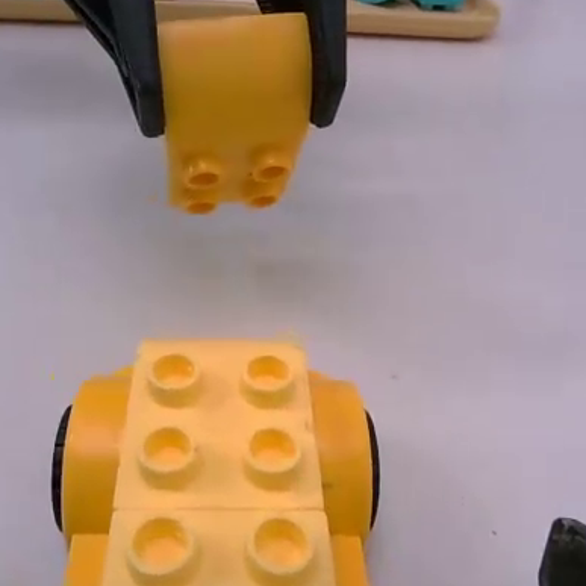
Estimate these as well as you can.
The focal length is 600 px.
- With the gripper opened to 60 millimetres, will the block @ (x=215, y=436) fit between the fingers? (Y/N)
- Y
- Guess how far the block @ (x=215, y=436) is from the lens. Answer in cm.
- Looks like 9.7 centimetres.
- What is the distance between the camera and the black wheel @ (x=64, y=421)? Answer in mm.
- Approximately 112 millimetres.
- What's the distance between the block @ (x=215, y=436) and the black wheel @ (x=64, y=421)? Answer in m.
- I get 0.033 metres.
